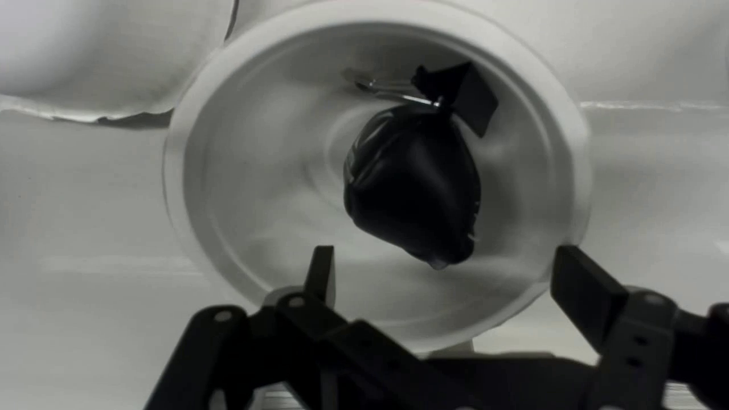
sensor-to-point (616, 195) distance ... 20 centimeters.
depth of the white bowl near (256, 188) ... 19 centimeters.
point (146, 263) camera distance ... 25 centimeters.
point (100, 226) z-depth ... 24 centimeters.
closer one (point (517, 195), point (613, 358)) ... Point (613, 358).
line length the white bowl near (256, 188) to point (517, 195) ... 12 centimeters.
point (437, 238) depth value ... 16 centimeters.
